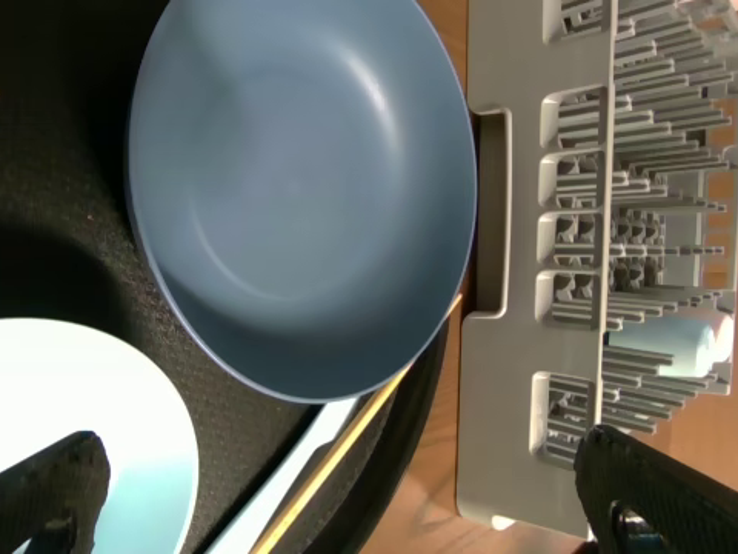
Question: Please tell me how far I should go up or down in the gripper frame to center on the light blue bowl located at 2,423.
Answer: Down by 5.2 cm.

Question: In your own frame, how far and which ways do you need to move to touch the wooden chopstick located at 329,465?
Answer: Left by 0.7 cm, down by 14.3 cm, forward by 13.1 cm.

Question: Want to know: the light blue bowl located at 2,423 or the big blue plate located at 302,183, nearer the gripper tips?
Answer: The light blue bowl.

